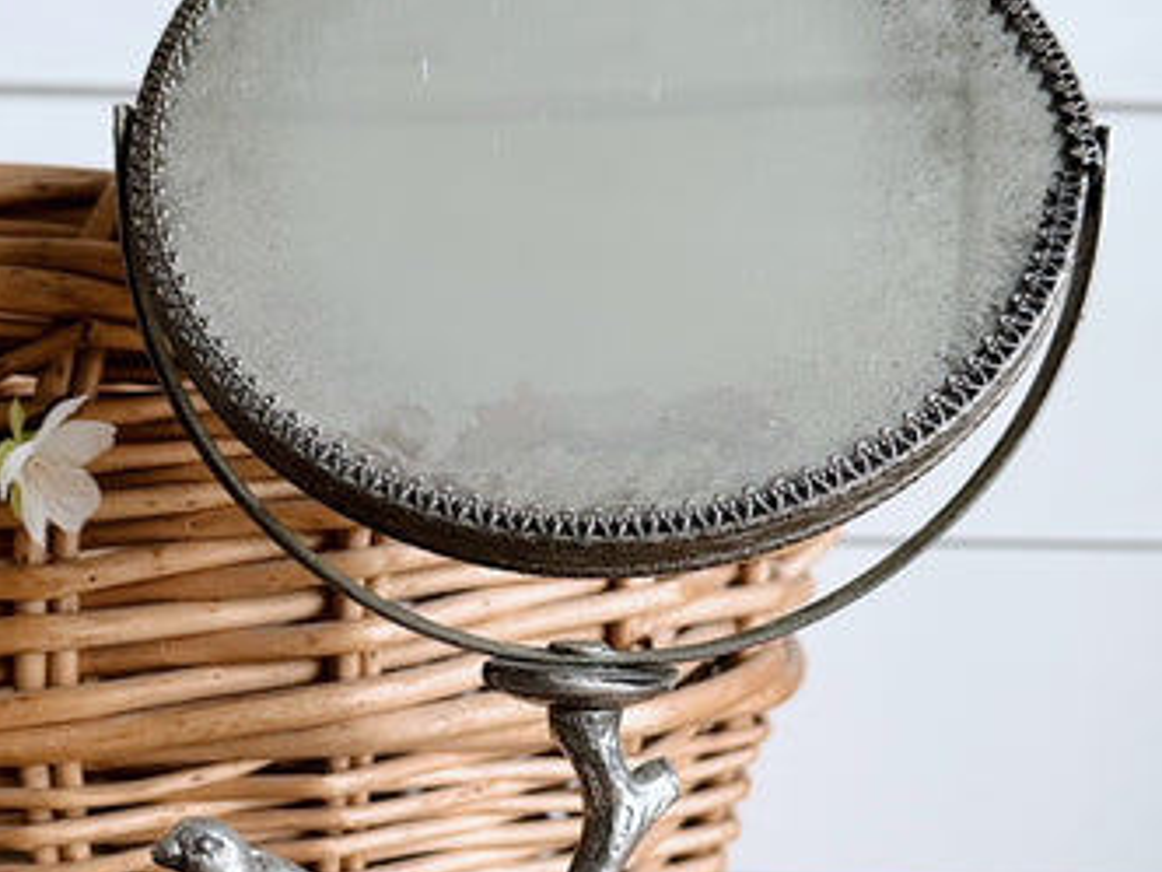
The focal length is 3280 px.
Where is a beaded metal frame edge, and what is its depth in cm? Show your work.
Location: (631, 527)
Edge pixels: (141, 274), (1072, 246)
Size in the image = sqrt((1072 - 141)^2 + (274 - 246)^2) = 931 px
True size: about 15.7 cm
Distance = focal length * true size / size in the image = 3280 * 15.7 / 931 = 55.3 cm
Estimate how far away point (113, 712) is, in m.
0.662
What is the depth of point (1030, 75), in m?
0.571
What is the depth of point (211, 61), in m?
0.583
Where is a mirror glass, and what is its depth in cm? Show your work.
Location: (600, 187)
Edge pixels: (131, 194), (1083, 180)
Size in the image = sqrt((1083 - 131)^2 + (194 - 180)^2) = 952 px
True size: about 16.5 cm
Distance = focal length * true size / size in the image = 3280 * 16.5 / 952 = 56.8 cm
